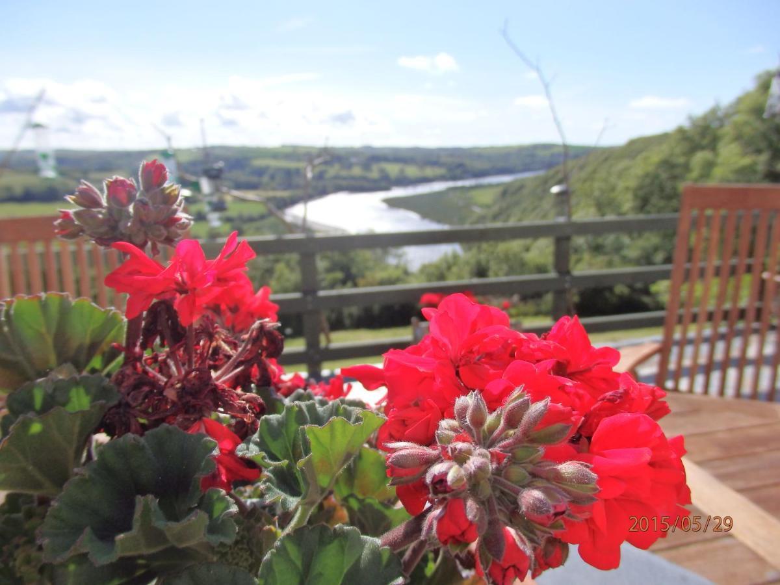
<question>how wide the fuzzy flower bud cluster at pixel (496, 475) is?
(a) 12 millimetres (b) 46 millimetres (c) 90 millimetres (d) 23 millimetres</question>
<answer>b</answer>
<question>Camera-to-geranium flower cluster at pixel (525, 442) range?
(a) 207 millimetres (b) 348 millimetres (c) 123 millimetres (d) 587 millimetres</question>
<answer>a</answer>
<question>gripper aperture needed for the geranium flower cluster at pixel (525, 442)?
(a) 95 millimetres (b) 62 millimetres</question>
<answer>a</answer>
